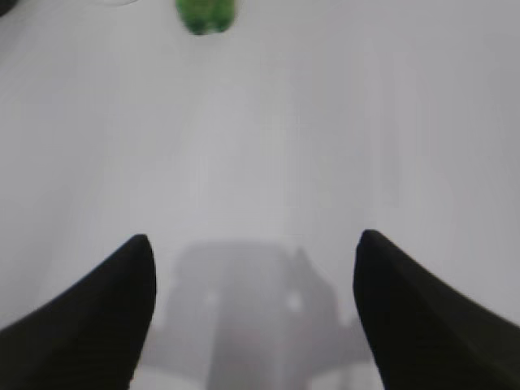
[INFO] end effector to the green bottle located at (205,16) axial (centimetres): 29.6
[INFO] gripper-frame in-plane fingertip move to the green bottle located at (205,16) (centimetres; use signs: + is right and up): (-4.2, 5.8)
